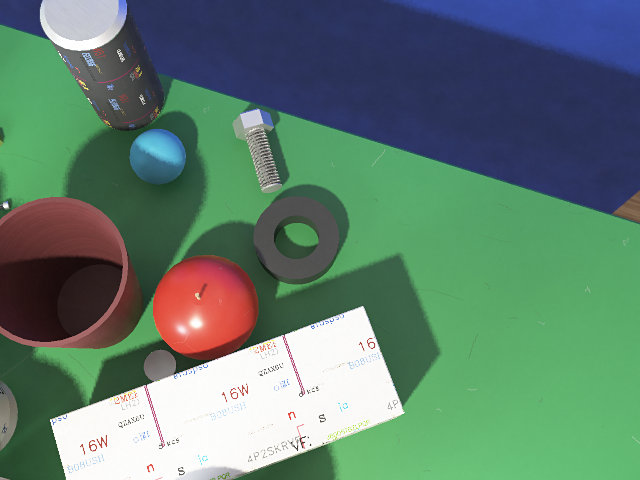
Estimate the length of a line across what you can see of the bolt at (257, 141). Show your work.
Actual size: about 6.1 cm
Opposite edges: (248, 111), (272, 191)
Apparent size = sqrt((272 - 248)^2 + (191 - 111)^2) = 84 px
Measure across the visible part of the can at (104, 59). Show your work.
Actual size: about 5.0 cm
Opposite edges: (71, 73), (143, 43)
Apparent size = sqrt((143 - 71)^2 + (73 - 43)^2) = 78 px
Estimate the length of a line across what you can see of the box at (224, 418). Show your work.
Actual size: about 20.2 cm
Opposite edges: (66, 476), (384, 361)
Apparent size = sqrt((384 - 66)^2 + (476 - 361)^2) = 338 px
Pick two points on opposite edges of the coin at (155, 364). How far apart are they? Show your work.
Actual size: about 2.2 cm
Opposite edges: (144, 369), (174, 358)
Apparent size = sqrt((174 - 144)^2 + (369 - 358)^2) = 32 px
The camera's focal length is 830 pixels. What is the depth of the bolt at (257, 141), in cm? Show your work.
Depth = focal length * actual size / apparent size = 830 * 6.1 / 84 = 60.3 cm
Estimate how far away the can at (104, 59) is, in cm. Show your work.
Depth = focal length * actual size / apparent size = 830 * 5.0 / 78 = 53.2 cm
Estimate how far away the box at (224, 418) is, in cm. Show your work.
Depth = focal length * actual size / apparent size = 830 * 20.2 / 338 = 49.6 cm
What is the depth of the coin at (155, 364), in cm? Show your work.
Depth = focal length * actual size / apparent size = 830 * 2.2 / 32 = 57.1 cm
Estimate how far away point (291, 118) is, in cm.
62.5
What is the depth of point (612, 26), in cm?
93.4
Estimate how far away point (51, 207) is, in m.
0.50
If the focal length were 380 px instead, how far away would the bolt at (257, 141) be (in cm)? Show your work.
Depth = focal length * actual size / apparent size = 380 * 6.1 / 84 = 27.6 cm
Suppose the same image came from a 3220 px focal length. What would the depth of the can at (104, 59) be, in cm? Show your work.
Depth = focal length * actual size / apparent size = 3220 * 5.0 / 78 = 206.4 cm
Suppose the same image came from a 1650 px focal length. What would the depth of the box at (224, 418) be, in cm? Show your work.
Depth = focal length * actual size / apparent size = 1650 * 20.2 / 338 = 98.6 cm
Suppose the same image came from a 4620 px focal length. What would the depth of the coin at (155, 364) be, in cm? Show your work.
Depth = focal length * actual size / apparent size = 4620 * 2.2 / 32 = 317.6 cm
